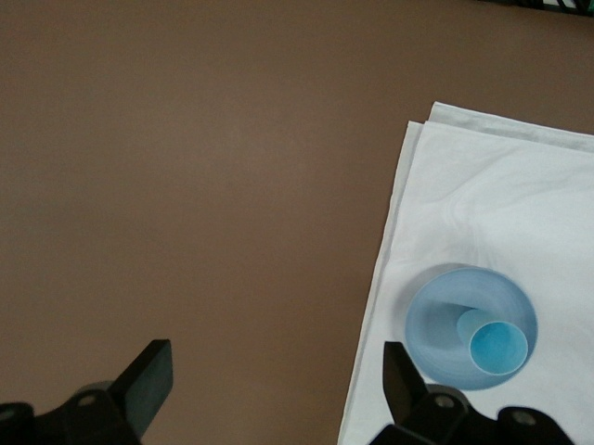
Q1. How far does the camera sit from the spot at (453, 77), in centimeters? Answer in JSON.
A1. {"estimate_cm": 54.4}

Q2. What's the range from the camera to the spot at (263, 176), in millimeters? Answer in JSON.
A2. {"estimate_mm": 593}

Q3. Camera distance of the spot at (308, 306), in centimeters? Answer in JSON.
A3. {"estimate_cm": 60.3}

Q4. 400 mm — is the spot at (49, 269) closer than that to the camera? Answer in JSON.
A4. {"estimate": false}

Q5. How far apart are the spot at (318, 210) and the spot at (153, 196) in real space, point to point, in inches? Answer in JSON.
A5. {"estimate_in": 11.3}

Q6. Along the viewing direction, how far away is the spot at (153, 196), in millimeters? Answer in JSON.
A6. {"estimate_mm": 618}

